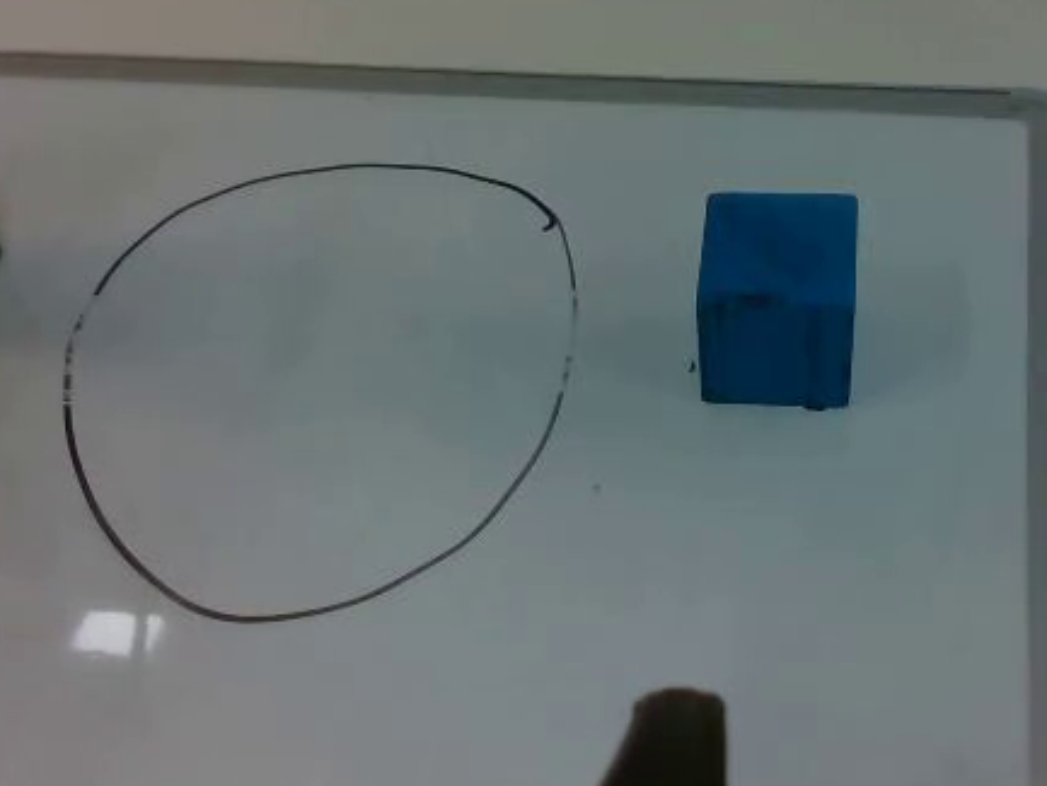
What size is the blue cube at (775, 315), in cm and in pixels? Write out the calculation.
Real span ≈ 6.7 cm
Endpoints: (774, 404), (778, 194)
Span in the image = √((778 - 774)² + (404 - 194)²) = 210 px
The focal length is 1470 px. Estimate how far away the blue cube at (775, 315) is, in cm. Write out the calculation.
Distance from the camera = focal length × real span / span in the image = 1470 × 6.7 / 210 = 46.9 cm
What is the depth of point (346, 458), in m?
0.472
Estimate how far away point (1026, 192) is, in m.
0.531
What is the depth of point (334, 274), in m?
0.528
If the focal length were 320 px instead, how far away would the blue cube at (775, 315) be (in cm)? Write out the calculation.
Distance from the camera = focal length × real span / span in the image = 320 × 6.7 / 210 = 10.2 cm
